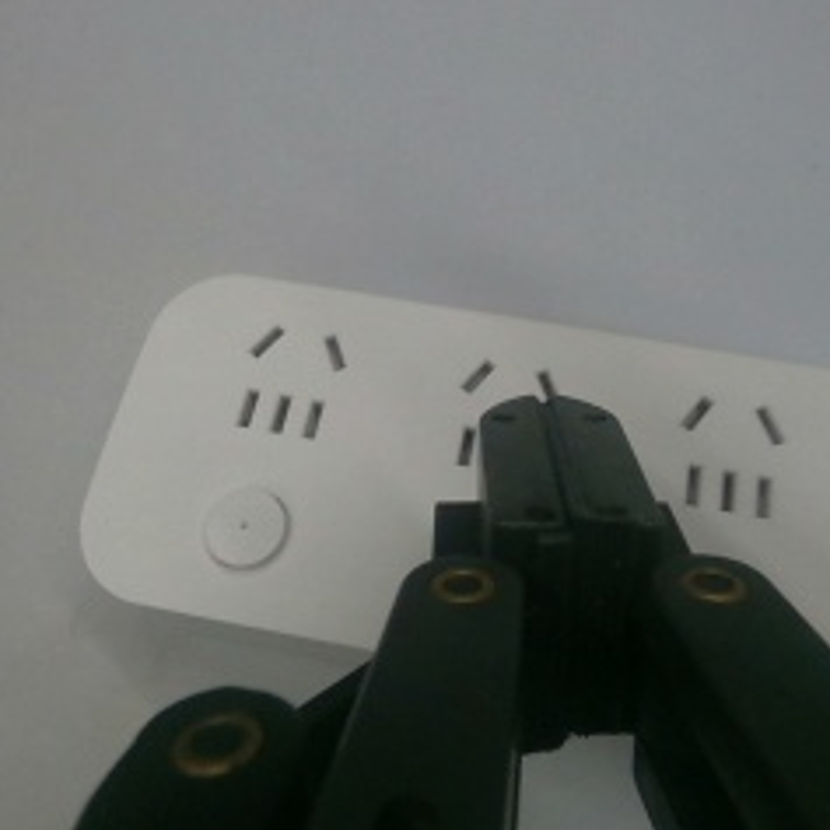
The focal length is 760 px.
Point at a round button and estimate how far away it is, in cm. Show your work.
Position in the image: (243, 520)
Edge pixels: (204, 527), (285, 527)
Apparent size = 285 - 204 = 81 px
Actual size ≈ 1.4 cm
Depth = focal length × actual size / apparent size = 760 × 1.4 / 81 = 13.1 cm
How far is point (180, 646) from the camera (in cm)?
15.7
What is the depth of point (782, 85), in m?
0.21
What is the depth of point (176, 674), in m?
0.15
